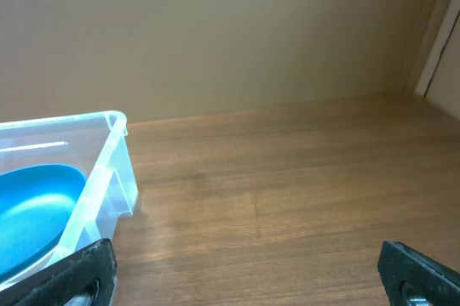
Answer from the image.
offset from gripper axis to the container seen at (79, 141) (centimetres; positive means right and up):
(-26.7, -8.7)
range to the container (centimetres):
41.7
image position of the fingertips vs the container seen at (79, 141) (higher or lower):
lower
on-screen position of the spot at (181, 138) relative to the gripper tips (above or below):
above
